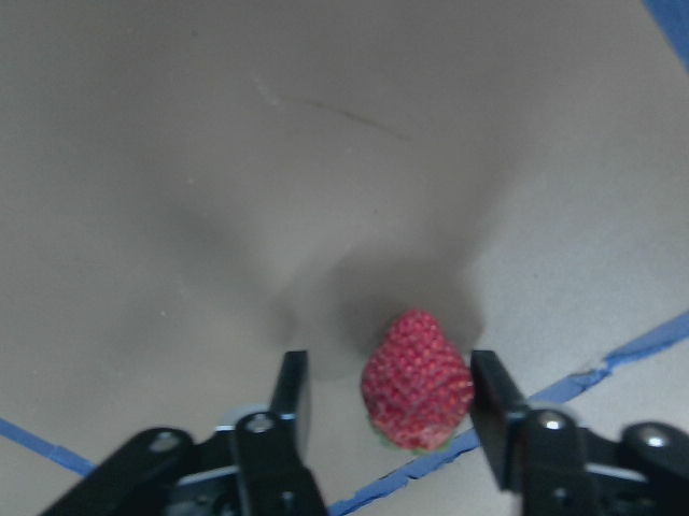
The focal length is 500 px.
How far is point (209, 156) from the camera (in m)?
0.12
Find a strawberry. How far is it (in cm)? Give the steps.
Location: (417, 386)
Opposite edges: (385, 435), (447, 341)
Size in pixels = √((447 − 385)² + (435 − 341)²) = 113 px
True size ≈ 3.1 cm
Distance = focal length × true size / size in pixels = 500 × 3.1 / 113 = 13.7 cm
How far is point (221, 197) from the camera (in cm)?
12.9
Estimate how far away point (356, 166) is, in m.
0.12
